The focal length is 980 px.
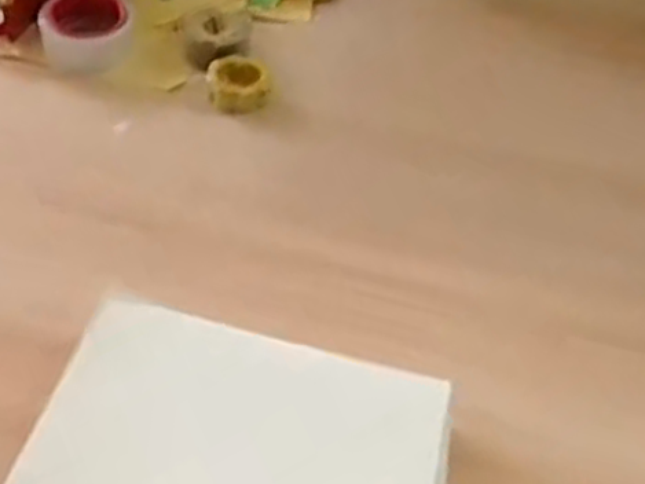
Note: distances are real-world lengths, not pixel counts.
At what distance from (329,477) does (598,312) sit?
30.0cm

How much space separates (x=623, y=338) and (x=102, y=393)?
40.7 centimetres

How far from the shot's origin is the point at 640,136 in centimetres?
95.3

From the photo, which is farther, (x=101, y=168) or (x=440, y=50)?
(x=440, y=50)

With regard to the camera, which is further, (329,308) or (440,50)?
(440,50)

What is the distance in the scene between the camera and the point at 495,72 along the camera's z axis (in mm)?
1017

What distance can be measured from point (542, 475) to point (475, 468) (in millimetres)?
46

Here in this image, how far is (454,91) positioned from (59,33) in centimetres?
40.2

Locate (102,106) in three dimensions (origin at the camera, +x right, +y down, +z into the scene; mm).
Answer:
(-213, -131, 925)

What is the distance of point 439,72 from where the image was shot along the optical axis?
1.02m

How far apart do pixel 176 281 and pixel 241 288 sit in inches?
2.14

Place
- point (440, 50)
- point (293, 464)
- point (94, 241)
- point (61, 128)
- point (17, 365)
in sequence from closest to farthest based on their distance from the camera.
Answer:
point (293, 464), point (17, 365), point (94, 241), point (61, 128), point (440, 50)

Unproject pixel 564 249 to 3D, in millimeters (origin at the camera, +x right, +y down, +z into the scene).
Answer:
(204, 5, 860)

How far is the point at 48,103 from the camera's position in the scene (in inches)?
36.19

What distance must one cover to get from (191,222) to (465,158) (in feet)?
0.88

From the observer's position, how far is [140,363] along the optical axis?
2.219ft

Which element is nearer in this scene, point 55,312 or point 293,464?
point 293,464

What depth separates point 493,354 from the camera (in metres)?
0.79

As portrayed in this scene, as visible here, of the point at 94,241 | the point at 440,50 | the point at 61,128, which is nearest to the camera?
the point at 94,241

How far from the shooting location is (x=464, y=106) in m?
0.98

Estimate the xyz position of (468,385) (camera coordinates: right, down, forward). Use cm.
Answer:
(10.9, 10.8, 76.5)

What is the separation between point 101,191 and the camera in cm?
83.8

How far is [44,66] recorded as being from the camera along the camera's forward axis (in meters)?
0.97
